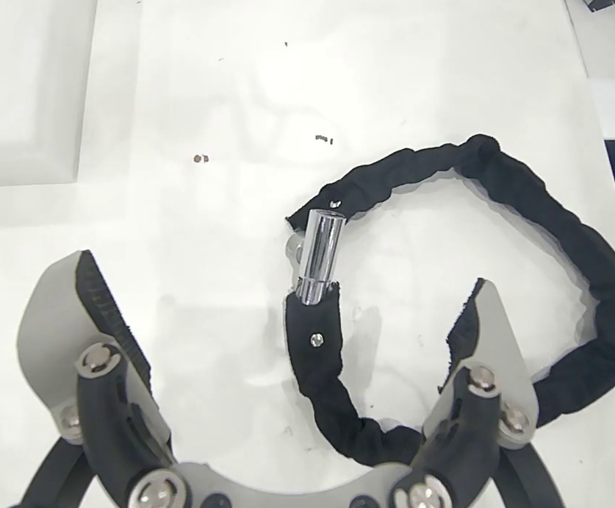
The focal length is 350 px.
[request] Say the depth of the spot at pixel (461, 284). Tell me briefly.
[reply] About 21.9 cm.
[request] Checking: how far is the spot at pixel (145, 202) from my camera right now? Tell me briefly.
[reply] 21.0 cm or so.
[request] Tell me if the spot at pixel (28, 167) is nearer to the camera than 33 cm. (Y/N)
[reply] Y
[request] camera to the spot at pixel (341, 292) distance pls
Tell me briefly.
[reply] Somewhere near 20.9 cm.
[request] Not the pixel distance, the real one: how far is the spot at pixel (614, 255) from the spot at pixel (145, 202)? Tell me briefly.
[reply] Just about 28.3 cm.
[request] does the spot at pixel (614, 255) sit further than 14 cm away from the lens
(Y/N)
[reply] Y
